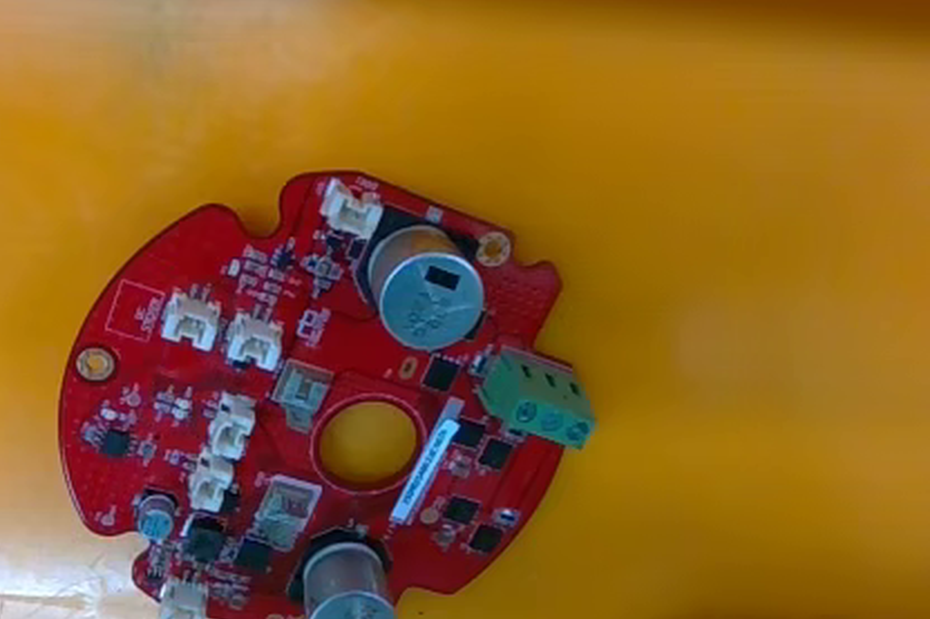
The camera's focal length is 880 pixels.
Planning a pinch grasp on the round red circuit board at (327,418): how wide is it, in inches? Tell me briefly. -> Roughly 4 in.
